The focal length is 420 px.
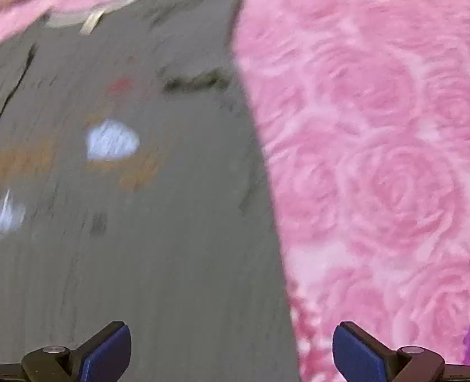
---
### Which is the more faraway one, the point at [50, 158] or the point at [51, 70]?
point at [51, 70]

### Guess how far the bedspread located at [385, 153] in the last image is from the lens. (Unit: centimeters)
41.7

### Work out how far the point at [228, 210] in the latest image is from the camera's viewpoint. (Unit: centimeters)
40.4

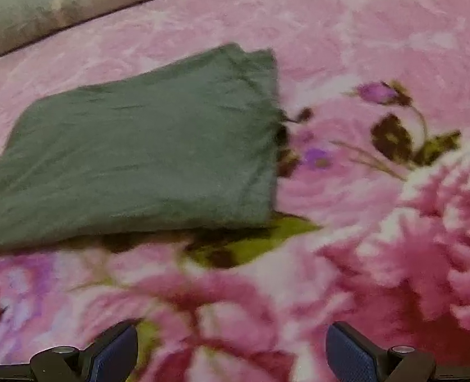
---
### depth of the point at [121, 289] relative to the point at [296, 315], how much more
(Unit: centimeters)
4.5

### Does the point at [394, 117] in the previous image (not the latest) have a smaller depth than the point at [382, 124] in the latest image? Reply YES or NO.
NO

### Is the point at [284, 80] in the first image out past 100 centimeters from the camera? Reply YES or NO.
NO

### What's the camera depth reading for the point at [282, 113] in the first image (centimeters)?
46.1

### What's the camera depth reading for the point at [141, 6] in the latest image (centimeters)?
74.6

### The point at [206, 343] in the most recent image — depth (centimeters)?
20.7

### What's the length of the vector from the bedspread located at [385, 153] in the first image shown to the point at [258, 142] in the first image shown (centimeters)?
13.4

